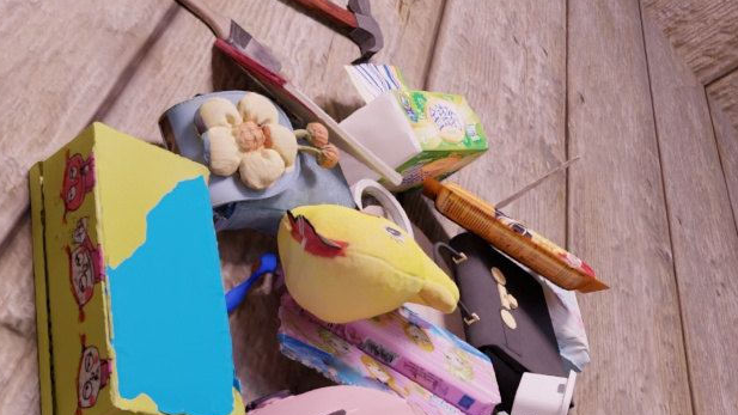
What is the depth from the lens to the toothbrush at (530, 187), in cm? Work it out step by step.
Edge pixels: (493, 213), (578, 155)
Actual size parallel to the image plane ≈ 12.0 cm
Apparent size = sqrt((578 - 493)^2 + (213 - 155)^2) = 103 px
Focal length ≈ 1100 px
Distance = focal length * actual size / apparent size = 1100 * 12.0 / 103 = 128.2 cm
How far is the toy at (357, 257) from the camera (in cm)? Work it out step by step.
Edge pixels: (284, 282), (454, 282)
Actual size parallel to the image plane ≈ 14.3 cm
Apparent size = 454 - 284 = 170 px
Distance = focal length * actual size / apparent size = 1100 * 14.3 / 170 = 92.5 cm
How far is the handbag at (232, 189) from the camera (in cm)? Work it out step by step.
Edge pixels: (193, 96), (273, 233)
Actual size parallel to the image plane ≈ 13.8 cm
Apparent size = sqrt((273 - 193)^2 + (233 - 96)^2) = 159 px
Distance = focal length * actual size / apparent size = 1100 * 13.8 / 159 = 95.5 cm
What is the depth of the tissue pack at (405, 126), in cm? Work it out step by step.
Edge pixels: (340, 125), (482, 125)
Actual size parallel to the image plane ≈ 15.9 cm
Apparent size = 482 - 340 = 142 px
Distance = focal length * actual size / apparent size = 1100 * 15.9 / 142 = 123.2 cm
